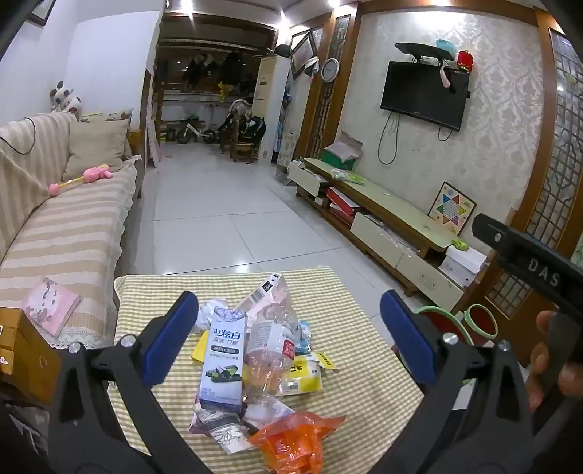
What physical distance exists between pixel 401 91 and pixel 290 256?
1569mm

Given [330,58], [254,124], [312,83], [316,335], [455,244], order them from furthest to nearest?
[254,124]
[312,83]
[330,58]
[455,244]
[316,335]

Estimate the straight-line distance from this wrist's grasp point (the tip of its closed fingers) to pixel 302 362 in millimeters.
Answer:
266

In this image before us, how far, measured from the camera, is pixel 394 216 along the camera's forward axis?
132.8 centimetres

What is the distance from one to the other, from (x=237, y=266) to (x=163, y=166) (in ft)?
6.651

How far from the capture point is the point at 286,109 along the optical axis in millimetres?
2991

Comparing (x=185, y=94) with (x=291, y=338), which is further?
(x=185, y=94)

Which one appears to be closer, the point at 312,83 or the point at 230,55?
the point at 312,83

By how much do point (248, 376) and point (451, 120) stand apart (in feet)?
5.718

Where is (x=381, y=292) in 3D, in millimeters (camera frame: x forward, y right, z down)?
(1263, 558, 389)

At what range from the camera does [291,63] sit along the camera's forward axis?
8.752 ft

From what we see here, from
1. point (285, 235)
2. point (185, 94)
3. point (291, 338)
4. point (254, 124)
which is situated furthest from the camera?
point (185, 94)

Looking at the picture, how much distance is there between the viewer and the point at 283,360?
23.8cm

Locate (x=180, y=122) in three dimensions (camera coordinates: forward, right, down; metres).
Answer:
(3.512, -2.082, -2.008)

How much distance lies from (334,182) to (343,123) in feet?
2.684

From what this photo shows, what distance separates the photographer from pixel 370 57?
1632mm

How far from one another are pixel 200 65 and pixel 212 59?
250 millimetres

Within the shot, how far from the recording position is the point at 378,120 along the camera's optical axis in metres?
1.743

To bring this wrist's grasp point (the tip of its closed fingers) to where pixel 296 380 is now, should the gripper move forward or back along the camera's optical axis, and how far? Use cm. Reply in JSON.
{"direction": "forward", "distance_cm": 16.2}

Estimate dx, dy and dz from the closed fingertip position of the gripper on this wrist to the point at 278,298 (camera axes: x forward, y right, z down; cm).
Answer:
(29.1, -2.3, 9.9)

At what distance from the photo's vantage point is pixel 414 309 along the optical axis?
1162 mm

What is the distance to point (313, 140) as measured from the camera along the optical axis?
2.526 metres

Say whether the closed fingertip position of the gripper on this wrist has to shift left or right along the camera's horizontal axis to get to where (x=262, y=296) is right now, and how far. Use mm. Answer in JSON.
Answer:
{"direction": "left", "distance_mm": 54}

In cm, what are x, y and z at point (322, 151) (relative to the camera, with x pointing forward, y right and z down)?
(236.4, 35.0, -85.2)

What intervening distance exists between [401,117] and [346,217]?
984 millimetres

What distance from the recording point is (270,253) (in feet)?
4.581

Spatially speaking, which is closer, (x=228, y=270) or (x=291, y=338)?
(x=291, y=338)
